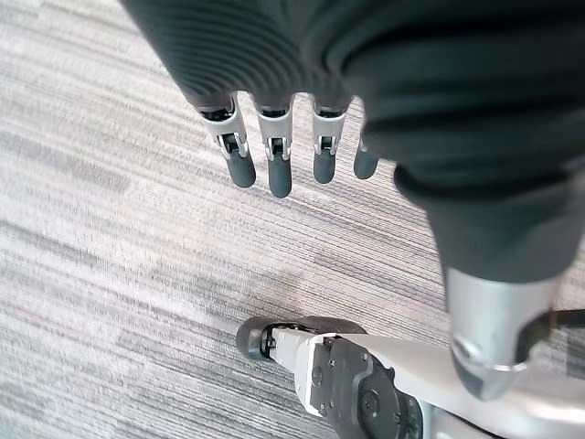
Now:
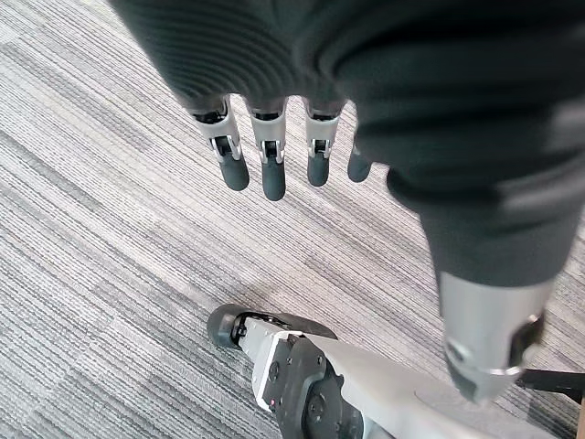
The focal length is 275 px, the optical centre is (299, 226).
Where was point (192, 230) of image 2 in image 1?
[194, 258]
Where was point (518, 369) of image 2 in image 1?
on the gripper
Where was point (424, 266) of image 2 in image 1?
hidden
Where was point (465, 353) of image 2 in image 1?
on the gripper
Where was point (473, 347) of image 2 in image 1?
on the gripper
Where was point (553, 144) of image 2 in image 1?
on the gripper
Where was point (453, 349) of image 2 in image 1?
on the gripper
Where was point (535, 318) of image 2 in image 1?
on the gripper
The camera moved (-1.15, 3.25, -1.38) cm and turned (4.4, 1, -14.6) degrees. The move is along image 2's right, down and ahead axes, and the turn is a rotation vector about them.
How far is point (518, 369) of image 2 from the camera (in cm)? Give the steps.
Same point in image 1: it moves with the camera, so can't triangulate
Estimated depth ~ 6.0 cm
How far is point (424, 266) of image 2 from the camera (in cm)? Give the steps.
Same point in image 1: hidden, so can't triangulate
Estimated depth ~ 46.7 cm
